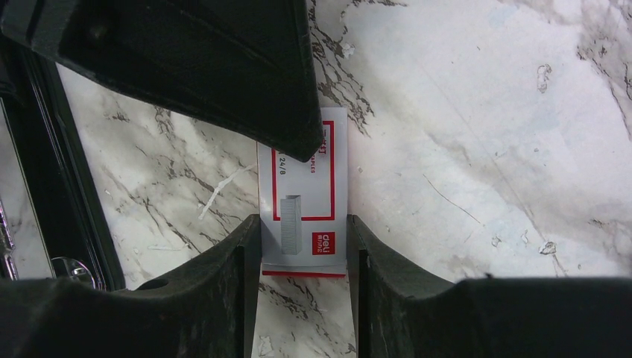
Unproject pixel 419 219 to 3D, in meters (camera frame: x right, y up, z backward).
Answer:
(0.048, -0.018, -0.152)

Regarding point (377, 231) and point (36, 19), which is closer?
point (36, 19)

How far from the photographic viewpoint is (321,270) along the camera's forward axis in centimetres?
15.0

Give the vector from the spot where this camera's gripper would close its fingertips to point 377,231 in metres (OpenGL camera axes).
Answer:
(0.033, -0.005, -0.004)

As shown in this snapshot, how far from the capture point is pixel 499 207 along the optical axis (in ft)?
0.493

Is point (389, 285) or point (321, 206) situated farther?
point (321, 206)

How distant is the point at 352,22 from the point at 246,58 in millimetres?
71

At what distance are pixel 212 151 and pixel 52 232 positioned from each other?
0.258ft

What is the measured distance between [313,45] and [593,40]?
0.123 meters

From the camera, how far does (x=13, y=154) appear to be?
5.29 inches

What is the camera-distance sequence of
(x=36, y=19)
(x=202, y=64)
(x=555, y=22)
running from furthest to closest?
(x=555, y=22) > (x=202, y=64) > (x=36, y=19)

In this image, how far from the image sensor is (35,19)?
0.215 feet

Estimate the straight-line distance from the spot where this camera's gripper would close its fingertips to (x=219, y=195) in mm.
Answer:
43

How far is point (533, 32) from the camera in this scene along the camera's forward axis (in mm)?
141

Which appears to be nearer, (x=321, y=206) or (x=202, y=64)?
(x=202, y=64)

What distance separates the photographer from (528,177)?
14.8 centimetres

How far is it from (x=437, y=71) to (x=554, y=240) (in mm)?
97

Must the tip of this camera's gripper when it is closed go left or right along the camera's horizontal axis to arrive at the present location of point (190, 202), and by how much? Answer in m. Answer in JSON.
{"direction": "left", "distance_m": 0.056}

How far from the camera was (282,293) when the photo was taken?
0.158 m

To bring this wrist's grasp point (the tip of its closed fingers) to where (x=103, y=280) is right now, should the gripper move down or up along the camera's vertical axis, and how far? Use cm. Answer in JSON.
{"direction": "down", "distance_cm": 2.8}

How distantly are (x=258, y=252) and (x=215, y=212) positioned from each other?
0.040 metres

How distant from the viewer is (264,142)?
11.2 centimetres

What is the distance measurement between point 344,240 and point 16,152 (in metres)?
0.145

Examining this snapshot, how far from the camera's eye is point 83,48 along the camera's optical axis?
7.3 centimetres

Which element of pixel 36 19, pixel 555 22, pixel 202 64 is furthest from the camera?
pixel 555 22

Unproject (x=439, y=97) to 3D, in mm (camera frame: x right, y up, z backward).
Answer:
(55, 38, -145)

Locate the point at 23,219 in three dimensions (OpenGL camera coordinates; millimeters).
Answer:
(-127, -17, -138)
